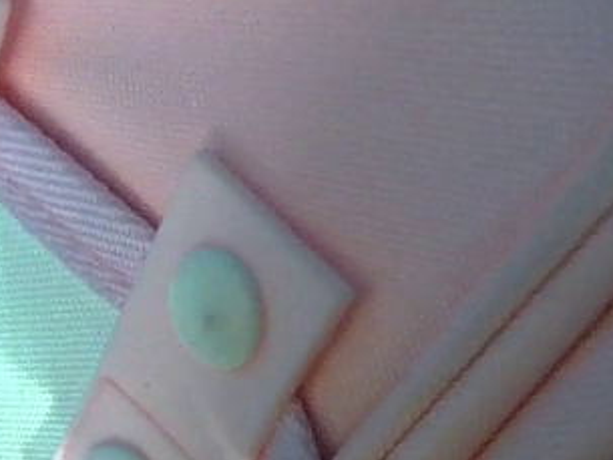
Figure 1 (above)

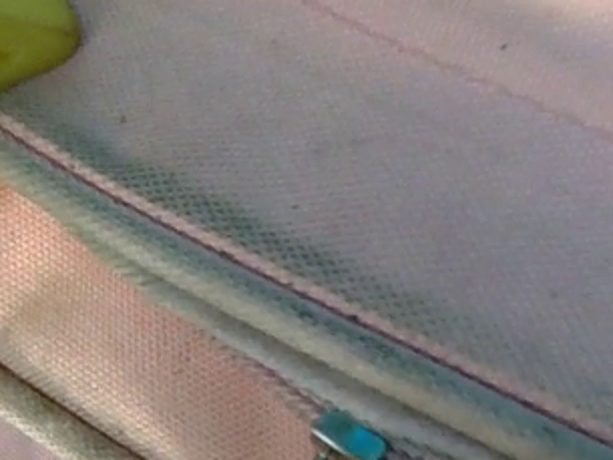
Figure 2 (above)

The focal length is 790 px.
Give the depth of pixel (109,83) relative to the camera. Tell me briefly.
Somewhere near 9.4 cm.
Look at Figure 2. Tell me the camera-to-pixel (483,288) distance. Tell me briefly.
I'd say 8.0 cm.
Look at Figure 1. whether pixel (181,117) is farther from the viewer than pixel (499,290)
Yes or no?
yes
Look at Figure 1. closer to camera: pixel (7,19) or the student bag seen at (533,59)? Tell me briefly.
The student bag seen at (533,59) is nearer.
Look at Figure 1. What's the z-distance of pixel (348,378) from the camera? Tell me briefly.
It's 8.1 cm away.
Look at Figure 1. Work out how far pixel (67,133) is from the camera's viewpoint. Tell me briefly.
It's 10.2 cm away.
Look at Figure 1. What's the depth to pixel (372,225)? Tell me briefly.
It's 7.8 cm away.
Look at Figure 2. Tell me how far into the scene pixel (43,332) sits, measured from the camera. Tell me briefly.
Pixel (43,332) sits about 11.1 cm away.
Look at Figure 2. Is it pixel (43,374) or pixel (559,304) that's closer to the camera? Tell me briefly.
Looks like pixel (559,304).
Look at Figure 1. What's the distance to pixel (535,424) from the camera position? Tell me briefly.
6.6 cm, roughly.
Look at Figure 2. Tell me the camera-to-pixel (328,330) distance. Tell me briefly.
Somewhere near 8.0 cm.
